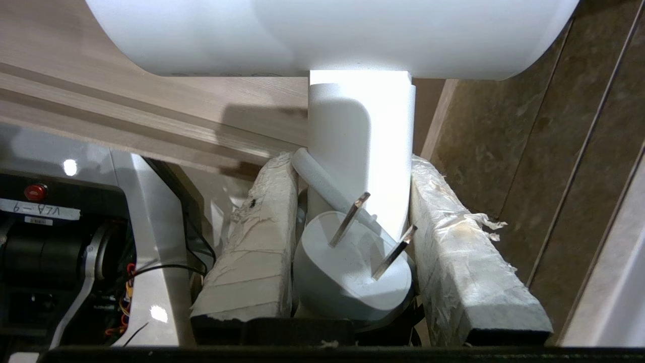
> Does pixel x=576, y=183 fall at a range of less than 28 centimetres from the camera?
Nope.
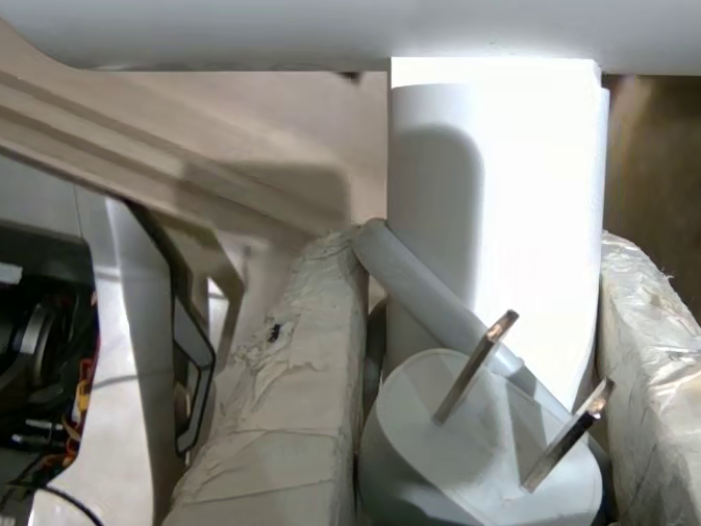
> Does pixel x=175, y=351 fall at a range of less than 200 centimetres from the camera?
Yep.
